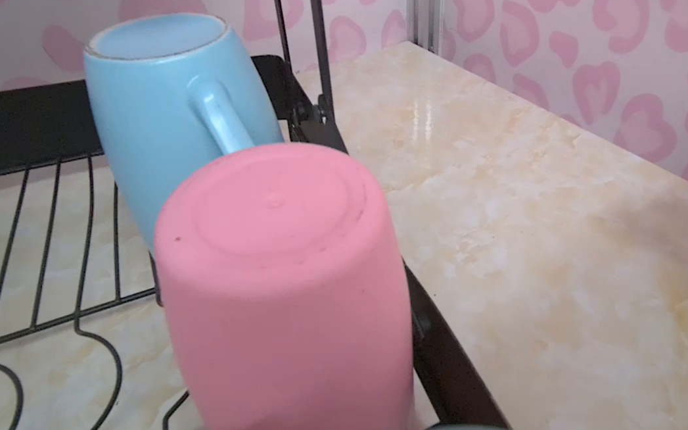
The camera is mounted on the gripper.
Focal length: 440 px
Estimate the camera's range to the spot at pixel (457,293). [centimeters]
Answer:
25.7cm
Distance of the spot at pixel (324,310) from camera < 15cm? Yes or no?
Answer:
yes
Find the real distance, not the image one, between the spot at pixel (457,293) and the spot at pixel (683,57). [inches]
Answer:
11.8in
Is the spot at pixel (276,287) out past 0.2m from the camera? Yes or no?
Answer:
no
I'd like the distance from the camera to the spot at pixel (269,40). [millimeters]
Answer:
512mm
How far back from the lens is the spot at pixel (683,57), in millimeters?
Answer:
340mm
